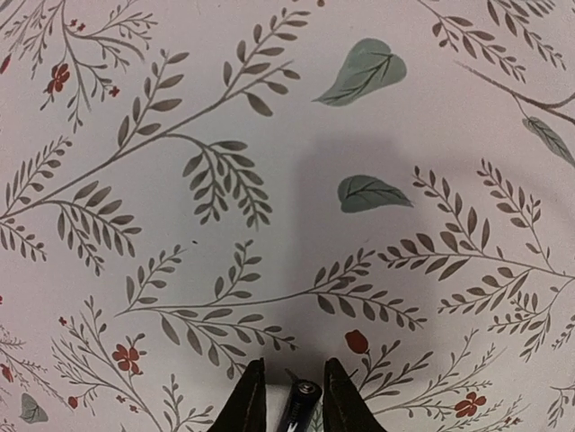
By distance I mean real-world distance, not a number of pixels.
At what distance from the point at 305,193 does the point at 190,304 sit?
5.2 cm

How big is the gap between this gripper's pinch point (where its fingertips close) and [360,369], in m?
0.023

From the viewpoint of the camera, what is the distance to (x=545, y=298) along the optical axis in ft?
0.298

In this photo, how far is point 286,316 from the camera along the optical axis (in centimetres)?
9.4

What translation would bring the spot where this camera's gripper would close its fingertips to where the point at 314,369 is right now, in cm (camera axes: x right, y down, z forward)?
(0.7, 0.0, 0.1)

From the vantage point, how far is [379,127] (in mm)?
89

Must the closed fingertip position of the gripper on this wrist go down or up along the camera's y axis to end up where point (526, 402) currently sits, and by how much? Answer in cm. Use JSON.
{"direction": "down", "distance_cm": 3.5}

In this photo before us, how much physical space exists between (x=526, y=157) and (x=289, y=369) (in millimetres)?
114

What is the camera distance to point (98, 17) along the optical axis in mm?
89

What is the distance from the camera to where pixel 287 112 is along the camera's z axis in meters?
0.090

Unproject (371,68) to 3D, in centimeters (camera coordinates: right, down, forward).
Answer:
(2.6, -4.6, 8.8)

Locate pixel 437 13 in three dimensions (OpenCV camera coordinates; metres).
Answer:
(0.054, -0.073, 0.086)

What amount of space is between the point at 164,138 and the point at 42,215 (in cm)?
6.3

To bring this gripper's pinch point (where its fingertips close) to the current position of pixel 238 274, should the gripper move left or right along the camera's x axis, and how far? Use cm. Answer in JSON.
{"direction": "left", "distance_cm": 1.7}

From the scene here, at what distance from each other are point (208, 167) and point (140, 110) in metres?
0.033

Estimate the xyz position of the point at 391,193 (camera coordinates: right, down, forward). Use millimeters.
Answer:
(31, -6, 90)

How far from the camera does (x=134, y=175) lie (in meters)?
0.092

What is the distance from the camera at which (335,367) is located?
3.30 inches

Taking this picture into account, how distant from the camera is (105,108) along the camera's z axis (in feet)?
0.299

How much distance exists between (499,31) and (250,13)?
0.095 m

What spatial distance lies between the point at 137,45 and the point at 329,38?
67mm

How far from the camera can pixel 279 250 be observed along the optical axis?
92 mm
